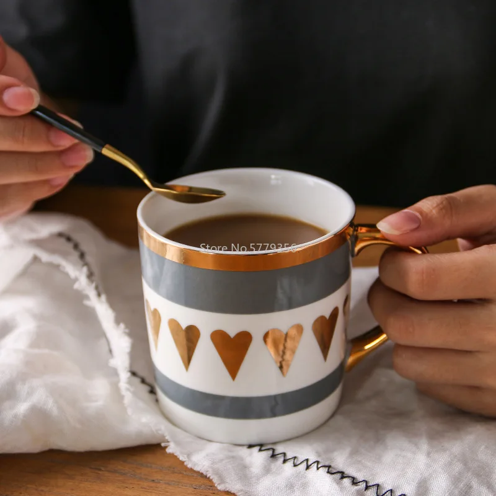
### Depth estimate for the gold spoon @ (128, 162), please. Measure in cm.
It's roughly 38.9 cm from the lens.

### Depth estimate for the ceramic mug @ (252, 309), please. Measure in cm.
It's roughly 32.9 cm from the lens.

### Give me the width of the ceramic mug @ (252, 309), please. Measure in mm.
Around 90 mm across.

